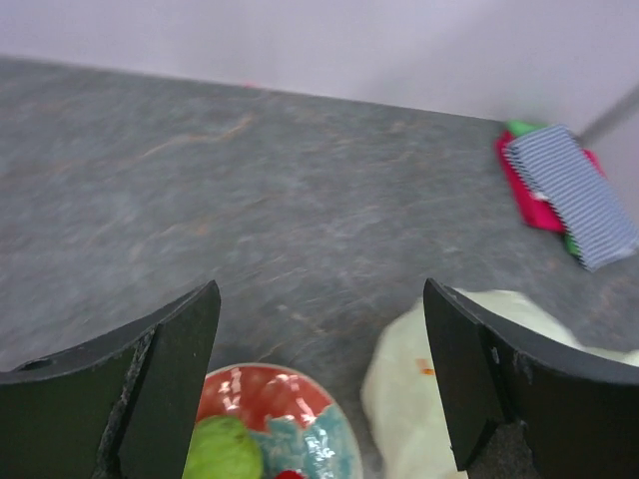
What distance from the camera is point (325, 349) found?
1.535 ft

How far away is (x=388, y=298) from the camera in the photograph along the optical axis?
529 mm

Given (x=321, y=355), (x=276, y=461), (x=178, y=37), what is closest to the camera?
(x=276, y=461)

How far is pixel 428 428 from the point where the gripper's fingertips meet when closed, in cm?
25.0

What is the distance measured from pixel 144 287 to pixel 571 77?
83.1cm

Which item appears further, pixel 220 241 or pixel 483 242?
pixel 483 242

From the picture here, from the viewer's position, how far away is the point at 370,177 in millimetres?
624

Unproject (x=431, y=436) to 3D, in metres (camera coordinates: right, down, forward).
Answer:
(0.091, 0.167, 0.332)

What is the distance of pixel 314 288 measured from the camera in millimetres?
501

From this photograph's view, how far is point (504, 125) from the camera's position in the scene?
2.693 feet

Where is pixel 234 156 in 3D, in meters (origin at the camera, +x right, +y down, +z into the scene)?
(-0.130, -0.121, 0.557)

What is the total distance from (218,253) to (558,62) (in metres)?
0.69

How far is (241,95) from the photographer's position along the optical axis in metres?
0.62

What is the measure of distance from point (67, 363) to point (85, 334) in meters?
0.38

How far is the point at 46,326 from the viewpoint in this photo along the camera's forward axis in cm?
38.6

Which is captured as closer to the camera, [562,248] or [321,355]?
[321,355]

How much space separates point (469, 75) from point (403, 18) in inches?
7.48

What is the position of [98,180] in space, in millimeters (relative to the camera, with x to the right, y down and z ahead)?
(-278, -74, 475)

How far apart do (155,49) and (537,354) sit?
0.63 metres

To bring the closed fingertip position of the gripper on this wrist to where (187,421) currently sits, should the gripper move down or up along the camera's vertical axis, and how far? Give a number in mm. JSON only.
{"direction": "down", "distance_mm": 34}

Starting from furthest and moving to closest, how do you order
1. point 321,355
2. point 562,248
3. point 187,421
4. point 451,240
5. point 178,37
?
point 562,248, point 451,240, point 178,37, point 321,355, point 187,421

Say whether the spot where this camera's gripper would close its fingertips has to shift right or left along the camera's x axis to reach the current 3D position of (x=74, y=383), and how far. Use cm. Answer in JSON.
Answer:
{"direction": "left", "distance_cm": 3.9}

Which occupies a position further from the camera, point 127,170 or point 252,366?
point 127,170

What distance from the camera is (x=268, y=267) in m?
0.49

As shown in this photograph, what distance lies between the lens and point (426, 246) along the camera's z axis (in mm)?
593

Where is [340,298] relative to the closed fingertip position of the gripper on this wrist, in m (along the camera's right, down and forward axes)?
(0.022, 0.056, 0.357)

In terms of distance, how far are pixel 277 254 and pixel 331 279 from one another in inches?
3.10
